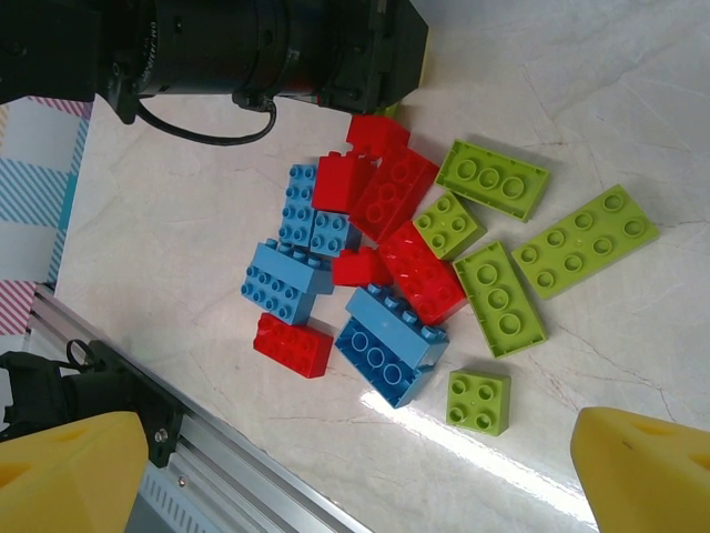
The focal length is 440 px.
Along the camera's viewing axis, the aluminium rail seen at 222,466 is 39.6 cm out.
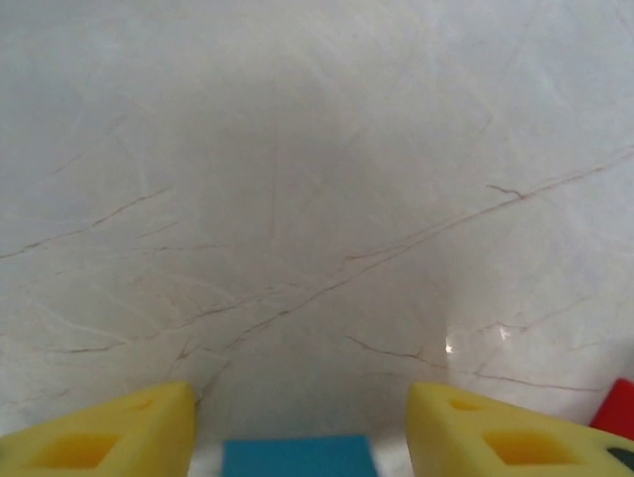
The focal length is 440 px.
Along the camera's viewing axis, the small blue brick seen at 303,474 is 8.4 cm out.
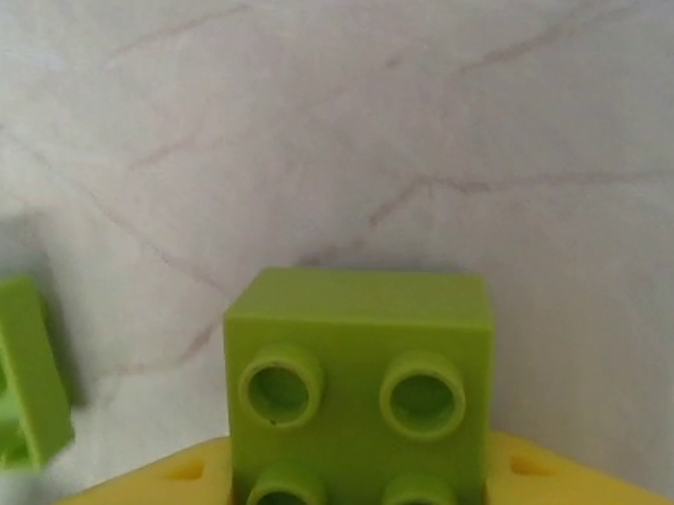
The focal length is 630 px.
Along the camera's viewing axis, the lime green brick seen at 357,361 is 7.3 cm out.
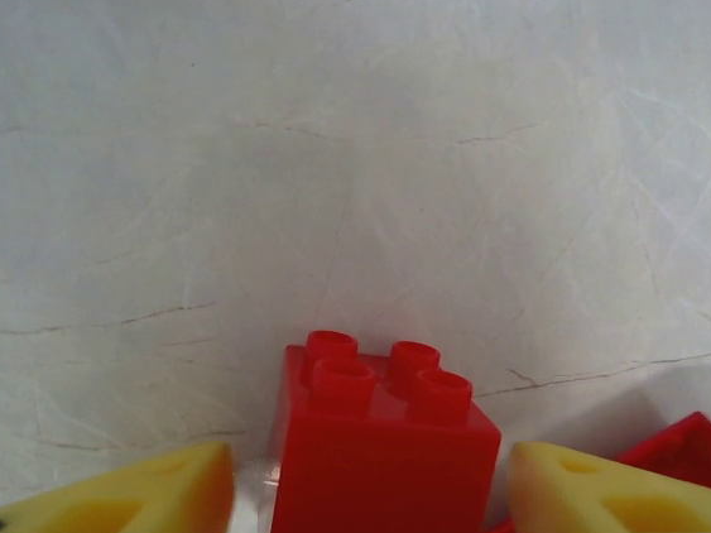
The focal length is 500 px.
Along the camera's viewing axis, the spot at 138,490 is 7.1 cm out.
